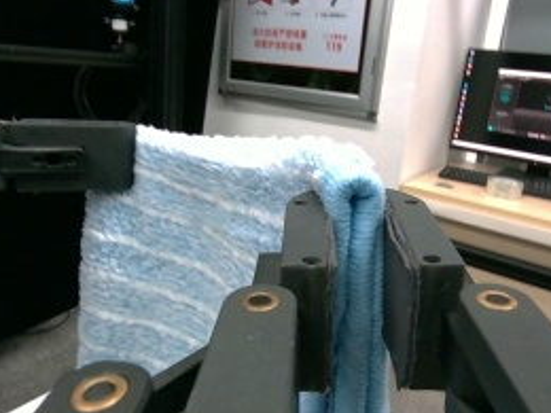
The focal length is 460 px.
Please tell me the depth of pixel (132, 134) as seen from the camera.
0.17 m.

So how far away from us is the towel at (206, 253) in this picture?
0.17 m.

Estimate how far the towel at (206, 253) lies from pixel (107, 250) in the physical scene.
0.04 m.

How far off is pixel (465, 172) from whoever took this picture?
1.49 m.

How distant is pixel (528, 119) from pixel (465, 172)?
0.28 m.

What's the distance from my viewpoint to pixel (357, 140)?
1.41 m.

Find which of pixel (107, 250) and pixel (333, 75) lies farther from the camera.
Pixel (333, 75).

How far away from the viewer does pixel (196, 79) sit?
1.49 m.

